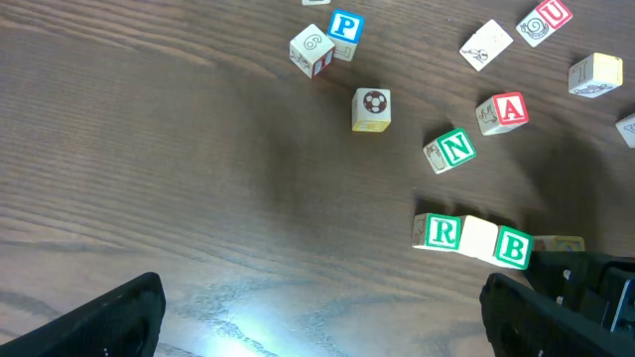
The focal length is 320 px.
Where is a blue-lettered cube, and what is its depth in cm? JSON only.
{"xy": [347, 23], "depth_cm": 29.6}
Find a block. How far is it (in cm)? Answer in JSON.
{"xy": [312, 48], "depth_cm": 28.9}
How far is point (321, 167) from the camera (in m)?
0.300
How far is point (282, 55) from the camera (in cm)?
31.8
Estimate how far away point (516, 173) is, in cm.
31.6
